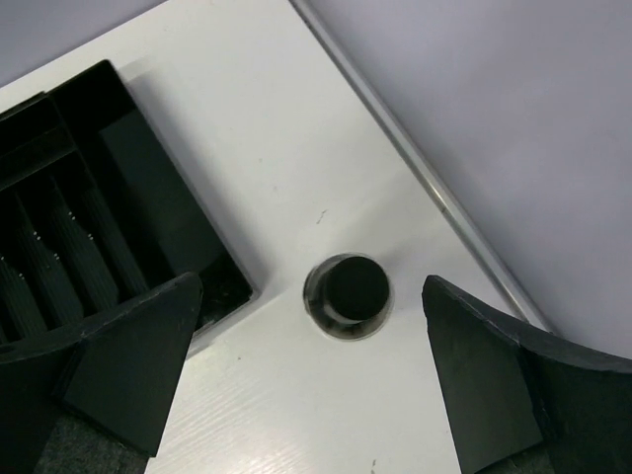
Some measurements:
From where the picture was taken, the black-capped bottle seen at (347,296) is about 18 centimeters away.
Straight-line distance, the black-capped bottle seen at (347,296) to the spot at (567,327): 37 centimeters.
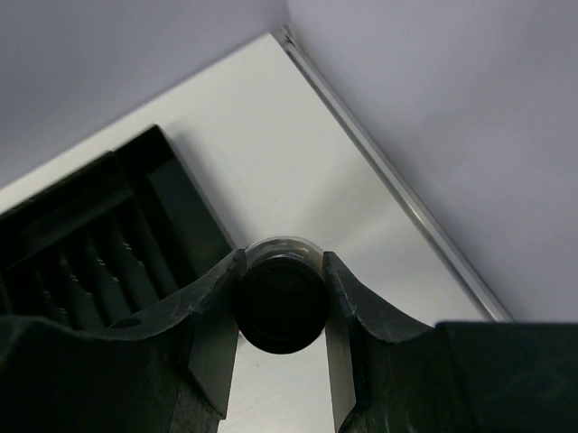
From where the picture was taken, the large black ribbed tray seen at (82,207) is about 53 centimeters away.
Straight-line distance, the large black ribbed tray seen at (82,207) to the spot at (551,78): 58 centimeters.
